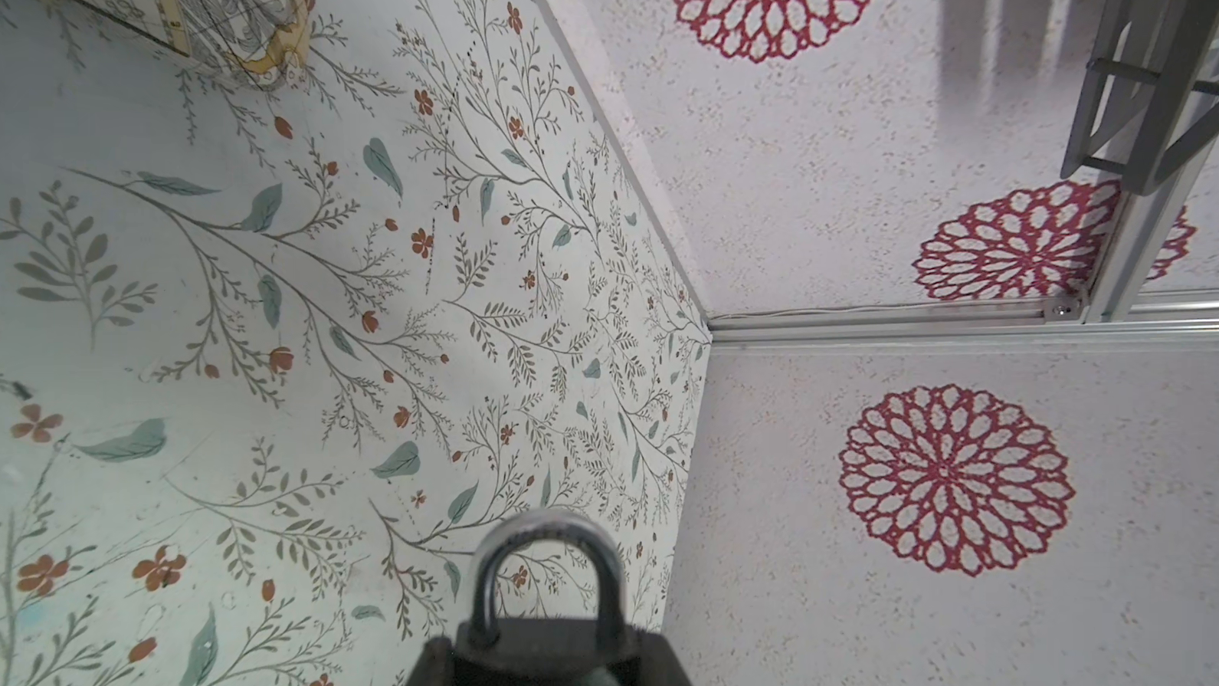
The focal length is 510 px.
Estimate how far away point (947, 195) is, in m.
0.510
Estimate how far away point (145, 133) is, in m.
0.206
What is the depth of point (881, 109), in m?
0.462
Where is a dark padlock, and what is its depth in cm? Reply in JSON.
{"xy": [544, 672], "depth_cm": 7.9}
